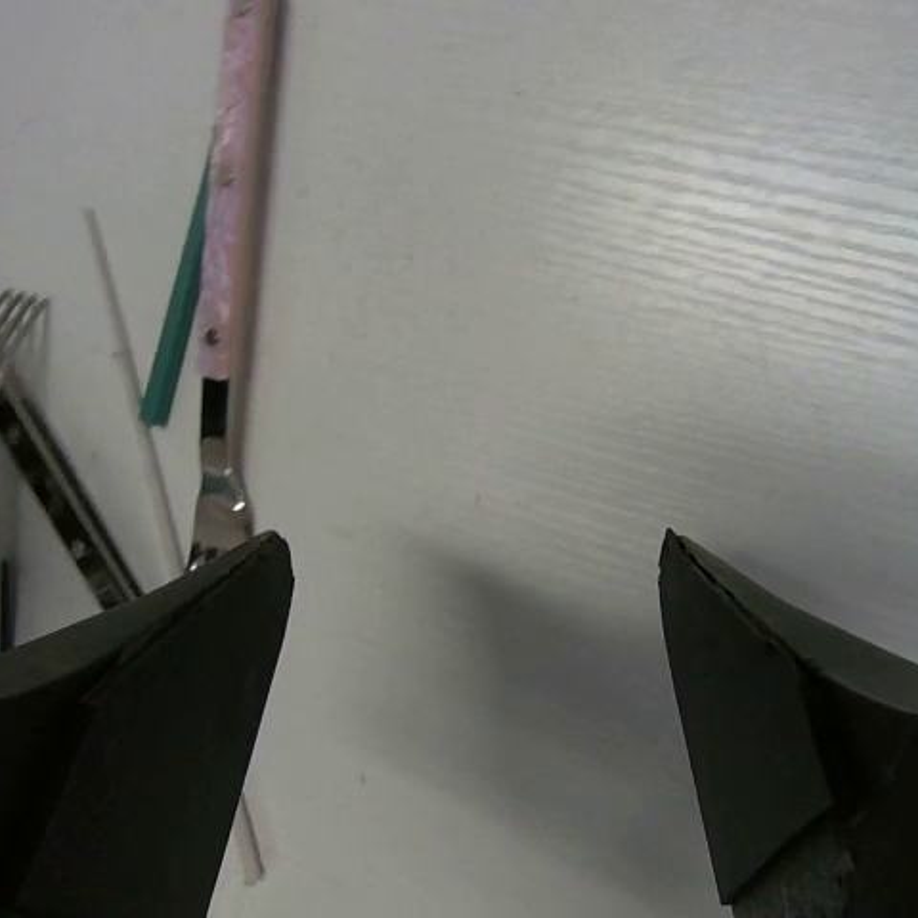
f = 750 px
Euclidean distance to the teal stick at (180, 316) from fingertips: 5.7 in
